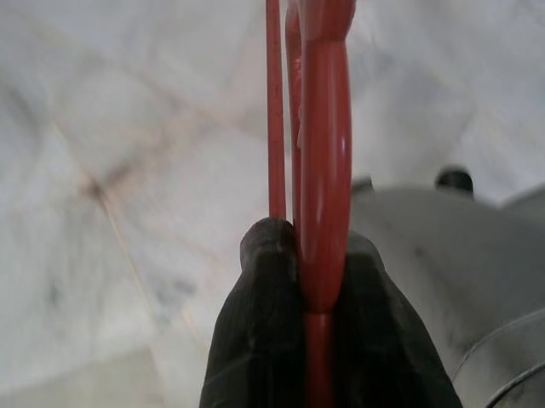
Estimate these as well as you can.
Guess how far pixel (130, 247) is from the lens. Give it in cm. 65.7
Where along the depth axis is pixel (23, 353), counting from the camera in cm? 67.1
Taking 90 centimetres as the threshold, is pixel (389, 167) beyond it from the camera? Yes or no? No
Distance of pixel (199, 70) from the lens in cm? 62.6
How far away does pixel (518, 174) sit from the point where this was shot in cm? 65.0
